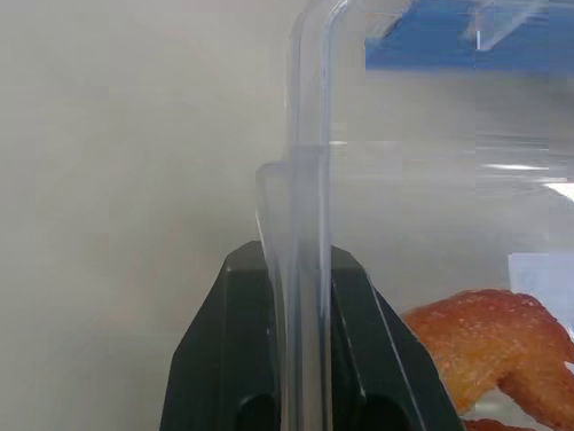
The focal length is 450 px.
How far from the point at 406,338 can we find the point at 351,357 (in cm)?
1.0

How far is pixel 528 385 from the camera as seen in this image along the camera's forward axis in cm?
10.6

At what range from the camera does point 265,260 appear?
3.11 inches

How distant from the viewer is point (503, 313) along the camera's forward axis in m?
0.109

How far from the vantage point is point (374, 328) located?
68 mm

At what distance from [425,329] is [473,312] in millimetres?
14

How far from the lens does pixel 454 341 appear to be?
0.336 feet

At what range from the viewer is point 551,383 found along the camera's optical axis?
0.106 metres

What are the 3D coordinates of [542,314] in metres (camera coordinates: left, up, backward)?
(-0.061, -0.024, -0.111)

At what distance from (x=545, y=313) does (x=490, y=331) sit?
0.67 inches

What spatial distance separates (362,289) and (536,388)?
0.061 m

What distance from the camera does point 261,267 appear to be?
77mm

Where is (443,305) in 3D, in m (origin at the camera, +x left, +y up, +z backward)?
(-0.037, -0.021, -0.109)

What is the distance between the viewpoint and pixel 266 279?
0.074 m

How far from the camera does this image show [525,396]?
107 millimetres

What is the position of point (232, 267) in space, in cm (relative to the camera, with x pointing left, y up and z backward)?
(1.0, -0.9, -7.8)
